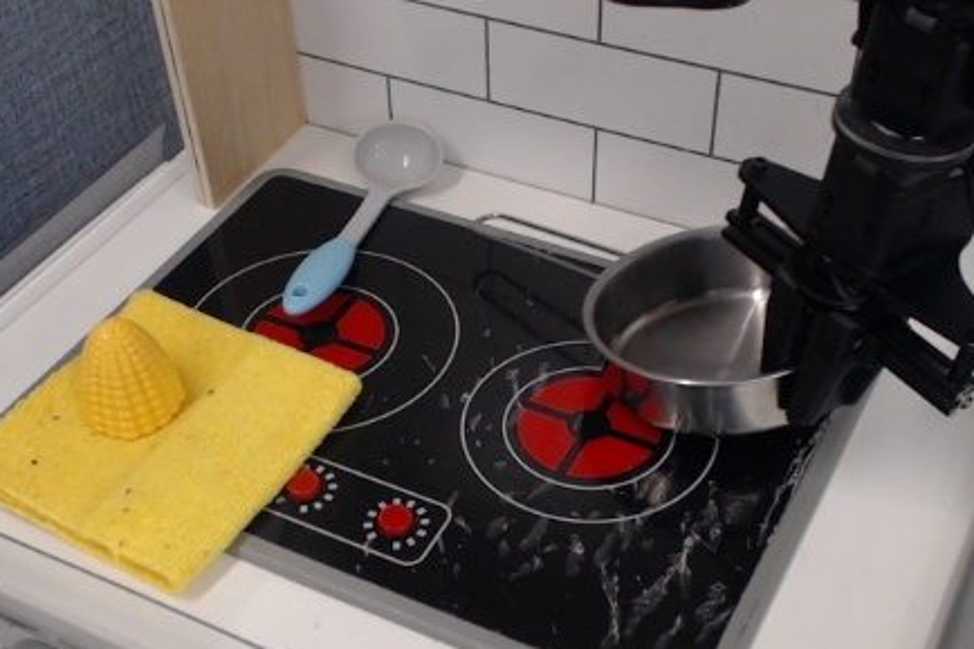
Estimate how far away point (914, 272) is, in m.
0.405
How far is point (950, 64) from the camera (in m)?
0.350
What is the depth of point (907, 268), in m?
0.406
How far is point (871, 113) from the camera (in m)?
0.374
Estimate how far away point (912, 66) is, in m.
0.358
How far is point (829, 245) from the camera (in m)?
0.409
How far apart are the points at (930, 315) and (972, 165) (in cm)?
4.4
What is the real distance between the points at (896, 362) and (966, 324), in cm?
2.8
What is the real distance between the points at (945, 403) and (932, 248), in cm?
4.7
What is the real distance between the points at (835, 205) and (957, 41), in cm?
6.5
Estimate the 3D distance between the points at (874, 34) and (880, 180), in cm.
4.1
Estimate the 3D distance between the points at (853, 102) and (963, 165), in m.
0.038
